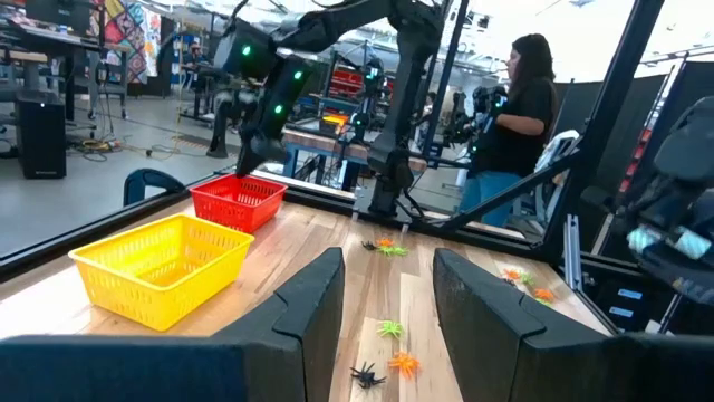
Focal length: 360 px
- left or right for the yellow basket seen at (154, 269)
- Left
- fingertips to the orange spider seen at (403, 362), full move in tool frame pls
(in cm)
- Right: 3.5 cm, down: 22.7 cm and forward: 20.0 cm
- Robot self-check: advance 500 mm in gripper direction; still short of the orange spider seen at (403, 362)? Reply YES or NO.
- NO
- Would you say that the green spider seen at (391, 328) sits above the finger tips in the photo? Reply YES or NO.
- NO
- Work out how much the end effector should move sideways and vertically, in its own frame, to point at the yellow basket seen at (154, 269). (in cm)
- Left: 25.4 cm and down: 16.3 cm
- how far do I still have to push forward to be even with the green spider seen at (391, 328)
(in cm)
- About 25.3 cm
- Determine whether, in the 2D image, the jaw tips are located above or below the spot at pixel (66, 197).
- Below
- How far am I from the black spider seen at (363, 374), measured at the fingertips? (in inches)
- About 10.9 in
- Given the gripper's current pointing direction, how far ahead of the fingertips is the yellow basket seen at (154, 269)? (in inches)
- About 10.9 in
